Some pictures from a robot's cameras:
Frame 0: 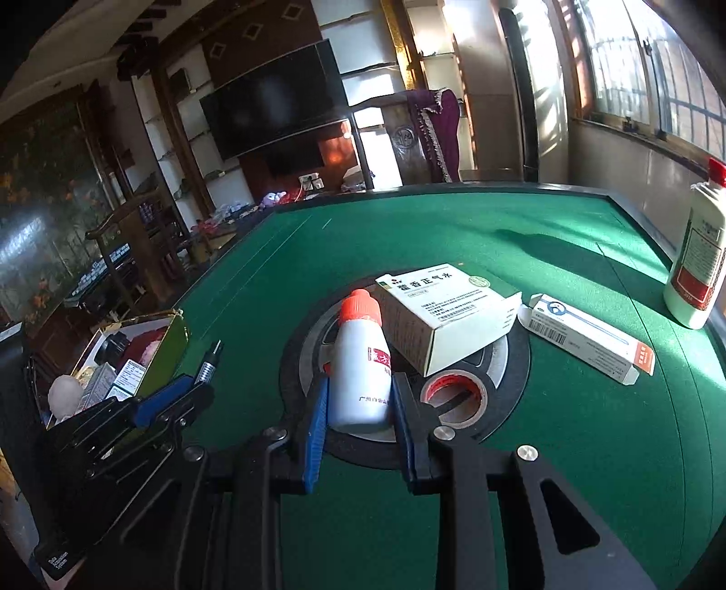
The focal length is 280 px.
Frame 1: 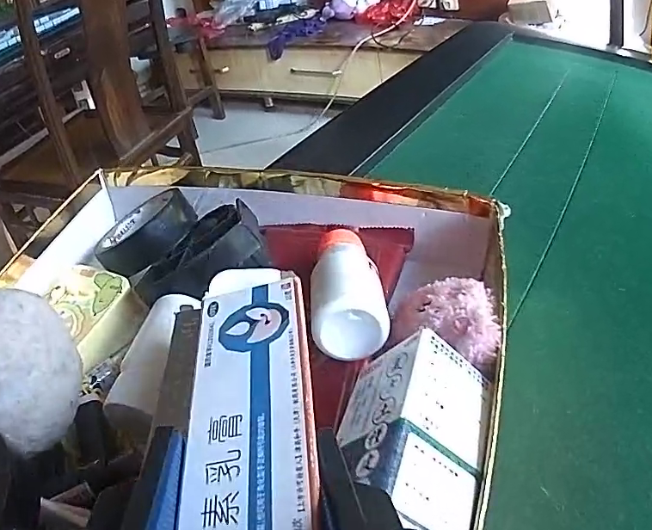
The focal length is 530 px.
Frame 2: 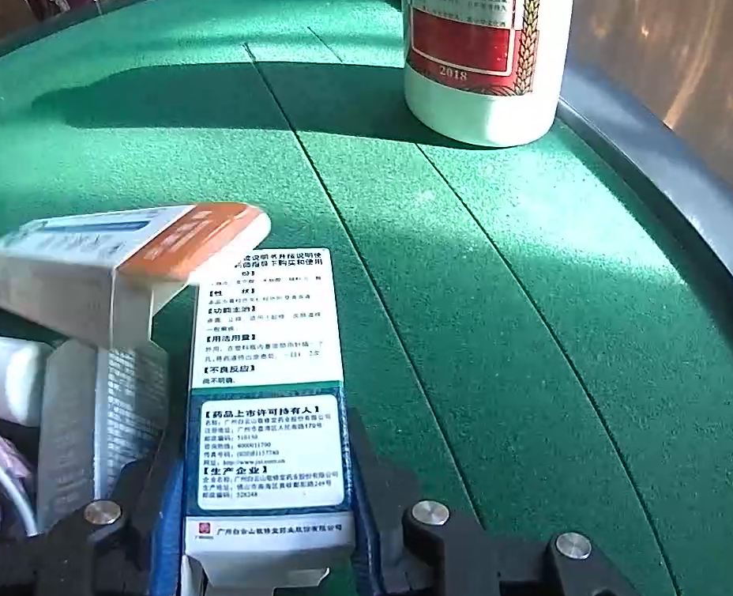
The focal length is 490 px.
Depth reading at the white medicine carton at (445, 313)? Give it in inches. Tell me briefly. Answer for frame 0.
I'd say 7.0 inches.
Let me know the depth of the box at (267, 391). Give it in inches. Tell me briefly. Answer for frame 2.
4.0 inches from the camera.
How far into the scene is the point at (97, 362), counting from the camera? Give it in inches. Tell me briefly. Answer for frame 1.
Approximately 8.6 inches.
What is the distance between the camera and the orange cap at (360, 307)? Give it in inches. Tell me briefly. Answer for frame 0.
Maybe 5.3 inches.
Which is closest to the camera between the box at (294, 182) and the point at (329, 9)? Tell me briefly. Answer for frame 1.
The box at (294, 182) is closest.
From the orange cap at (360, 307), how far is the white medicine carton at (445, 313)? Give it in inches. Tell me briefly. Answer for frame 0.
Looks like 2.7 inches.
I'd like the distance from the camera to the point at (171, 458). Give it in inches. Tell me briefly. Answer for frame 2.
The point at (171, 458) sits about 3.5 inches away.
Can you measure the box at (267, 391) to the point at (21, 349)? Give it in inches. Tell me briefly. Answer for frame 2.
Best guess: 3.3 inches.
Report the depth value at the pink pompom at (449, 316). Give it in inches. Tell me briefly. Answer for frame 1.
I'd estimate 7.4 inches.
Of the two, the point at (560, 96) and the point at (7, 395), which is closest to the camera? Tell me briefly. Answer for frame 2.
The point at (7, 395) is in front.
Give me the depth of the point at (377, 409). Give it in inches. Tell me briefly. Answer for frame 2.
The depth is 5.5 inches.
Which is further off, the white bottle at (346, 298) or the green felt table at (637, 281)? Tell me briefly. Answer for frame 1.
The green felt table is more distant.
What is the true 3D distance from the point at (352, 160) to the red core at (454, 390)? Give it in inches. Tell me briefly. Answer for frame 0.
I'd say 86.9 inches.
